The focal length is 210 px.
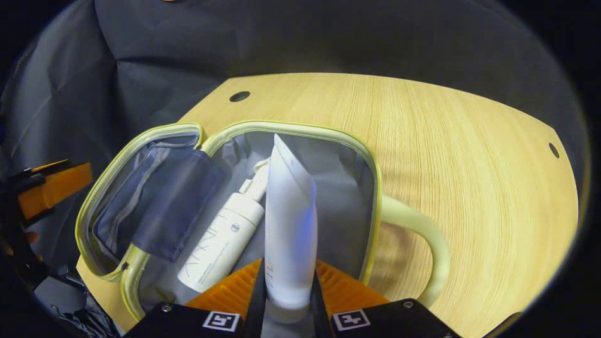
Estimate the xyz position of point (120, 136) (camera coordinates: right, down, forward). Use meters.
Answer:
(-0.663, -0.145, 0.527)

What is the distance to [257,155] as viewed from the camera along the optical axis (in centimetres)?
26.5

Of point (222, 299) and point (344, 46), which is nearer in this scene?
point (222, 299)

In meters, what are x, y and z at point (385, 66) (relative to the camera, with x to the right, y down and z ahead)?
(0.194, -0.258, 0.371)

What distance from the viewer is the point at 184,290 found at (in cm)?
15.9

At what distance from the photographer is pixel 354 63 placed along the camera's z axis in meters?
0.395

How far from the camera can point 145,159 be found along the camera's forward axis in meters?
0.290

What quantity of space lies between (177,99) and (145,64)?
8.06 inches

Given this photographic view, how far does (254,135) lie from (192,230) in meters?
0.154

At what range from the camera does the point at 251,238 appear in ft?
0.646

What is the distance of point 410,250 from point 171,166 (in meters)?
0.344

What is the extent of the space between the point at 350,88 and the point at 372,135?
16.8 centimetres

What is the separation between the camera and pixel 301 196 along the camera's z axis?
0.324 ft

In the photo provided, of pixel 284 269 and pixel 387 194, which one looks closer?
pixel 284 269

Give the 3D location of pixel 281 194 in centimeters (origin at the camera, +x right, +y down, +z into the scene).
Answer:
(-0.9, 1.4, 10.0)

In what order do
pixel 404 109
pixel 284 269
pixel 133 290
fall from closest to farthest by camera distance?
pixel 284 269 < pixel 133 290 < pixel 404 109

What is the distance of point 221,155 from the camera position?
0.247m

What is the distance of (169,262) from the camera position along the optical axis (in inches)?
6.76

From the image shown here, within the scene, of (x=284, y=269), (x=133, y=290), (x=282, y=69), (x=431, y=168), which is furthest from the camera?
(x=282, y=69)

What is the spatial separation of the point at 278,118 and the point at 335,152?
0.199m

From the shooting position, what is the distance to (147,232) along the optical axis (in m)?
0.157

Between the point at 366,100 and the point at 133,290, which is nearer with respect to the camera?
the point at 133,290

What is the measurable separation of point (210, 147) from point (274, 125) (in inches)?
3.37
